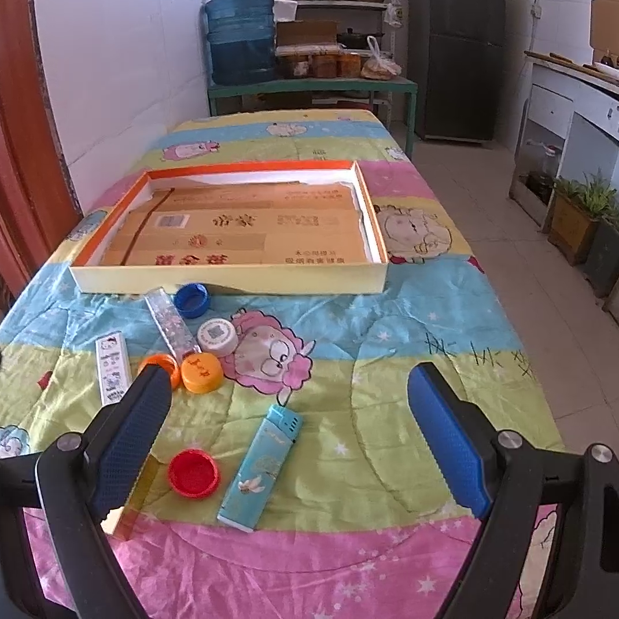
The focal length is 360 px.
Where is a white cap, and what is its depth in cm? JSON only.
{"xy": [217, 336], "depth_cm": 25.9}
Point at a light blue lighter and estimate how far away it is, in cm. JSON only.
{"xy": [264, 463], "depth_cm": 18.4}
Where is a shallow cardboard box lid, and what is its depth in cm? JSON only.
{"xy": [232, 281], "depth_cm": 30.0}
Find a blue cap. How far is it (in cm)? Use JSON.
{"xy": [192, 299], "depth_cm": 30.3}
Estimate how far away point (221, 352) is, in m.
0.255
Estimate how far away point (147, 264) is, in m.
0.347
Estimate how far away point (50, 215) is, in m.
0.393
